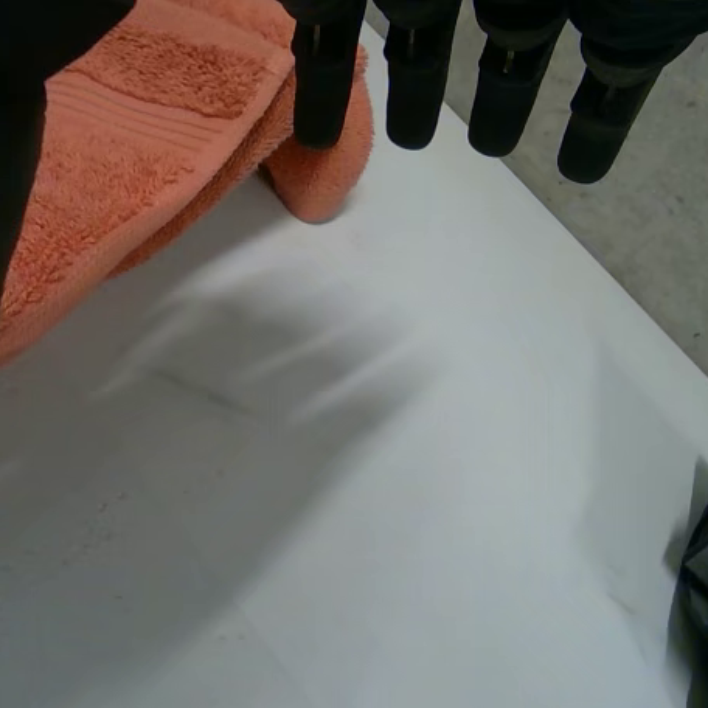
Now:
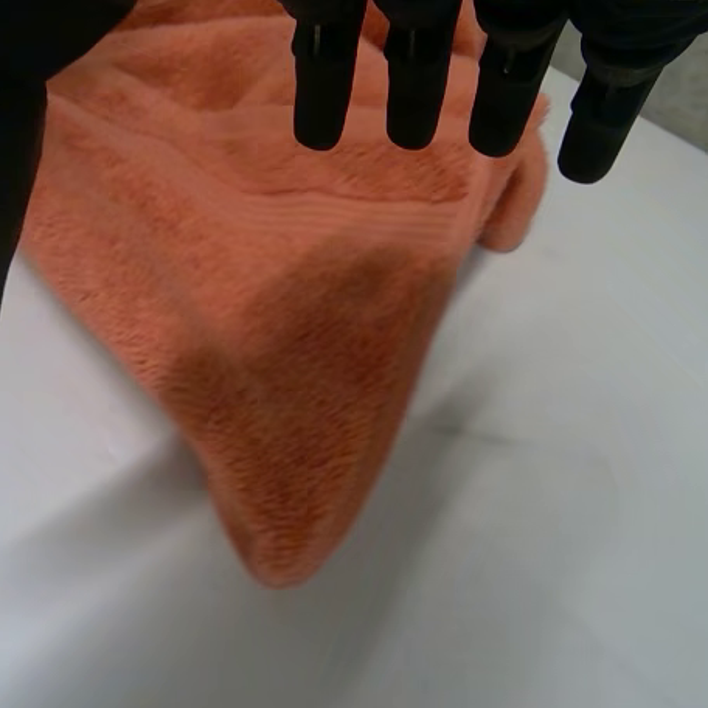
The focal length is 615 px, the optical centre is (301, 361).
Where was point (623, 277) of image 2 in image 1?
[427, 281]
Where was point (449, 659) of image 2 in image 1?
[53, 633]
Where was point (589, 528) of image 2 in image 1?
[296, 514]
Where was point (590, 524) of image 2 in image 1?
[300, 509]
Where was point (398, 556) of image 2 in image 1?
[36, 501]
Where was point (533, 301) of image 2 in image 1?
[322, 277]
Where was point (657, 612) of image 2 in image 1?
[343, 615]
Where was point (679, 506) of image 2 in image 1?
[406, 509]
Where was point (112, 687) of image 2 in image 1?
out of view
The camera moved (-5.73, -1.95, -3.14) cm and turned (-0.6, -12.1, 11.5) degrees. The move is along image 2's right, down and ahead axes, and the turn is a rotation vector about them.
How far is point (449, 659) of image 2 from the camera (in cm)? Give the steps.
Match in image 1: (53, 633)
Lens distortion: small
Without the rotation = (53, 633) rotated by (0.6, 12.1, -11.5) degrees = (248, 641)
Disparity in x = 248 - 449 = -201 px
Pixels from centre = 248 - 301 = -53 px
Depth = (focal length · move right - pixels from centre · move ahead) / disparity = (615 · (-5.73) - (-53) · (-3.14)) / (-201) = (-3523.95 - 166.42) / (-201) = -3690.37 / (-201) = 18.4 cm
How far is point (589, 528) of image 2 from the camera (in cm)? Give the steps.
Match in image 1: (296, 514)
Lens distortion: small
Without the rotation = (296, 514) rotated by (0.6, 12.1, -11.5) degrees = (458, 496)
Disparity in x = 458 - 589 = -131 px
Pixels from centre = 458 - 301 = 157 px
Depth = (focal length · move right - pixels from centre · move ahead) / disparity = (615 · (-5.73) - 157 · (-3.14)) / (-131) = (-3523.95 - (-492.98)) / (-131) = -3030.97 / (-131) = 23.1 cm
